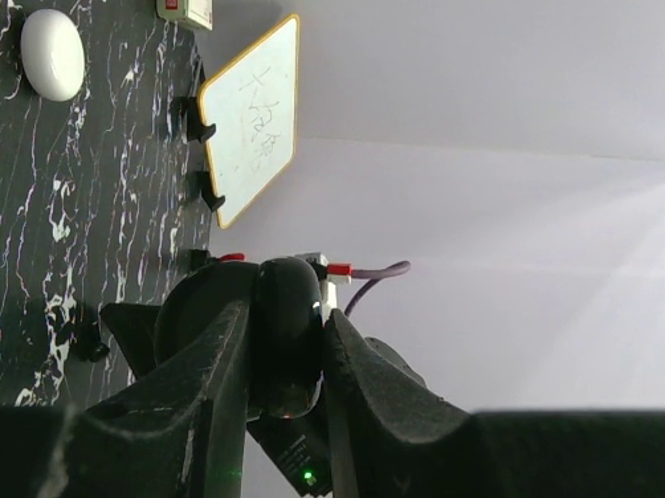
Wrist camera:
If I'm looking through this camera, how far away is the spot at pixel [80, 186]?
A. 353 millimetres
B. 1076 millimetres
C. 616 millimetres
A. 353 millimetres
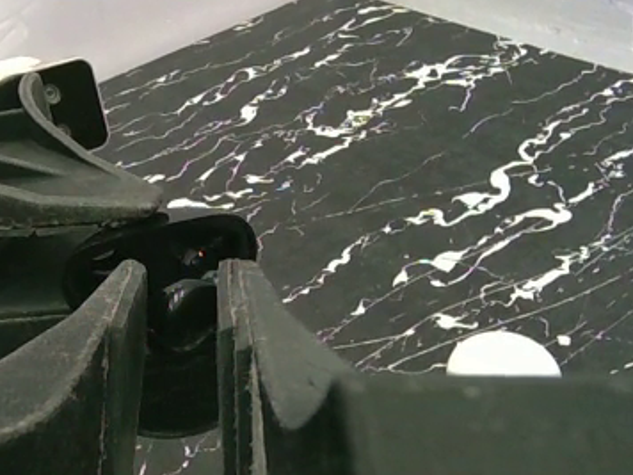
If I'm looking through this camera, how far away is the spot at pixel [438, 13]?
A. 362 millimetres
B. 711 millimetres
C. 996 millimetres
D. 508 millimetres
B. 711 millimetres
